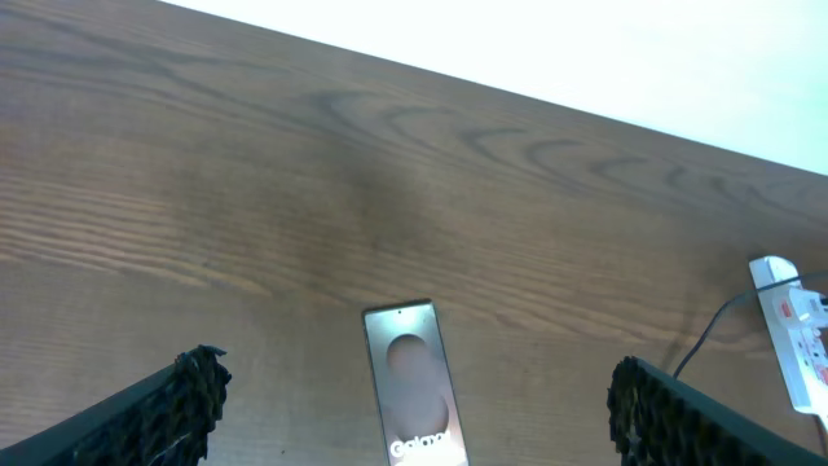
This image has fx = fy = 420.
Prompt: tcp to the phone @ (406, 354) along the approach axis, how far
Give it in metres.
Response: approx. 0.259 metres

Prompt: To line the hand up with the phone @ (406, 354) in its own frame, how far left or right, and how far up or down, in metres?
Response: left 0.011 metres and down 0.226 metres

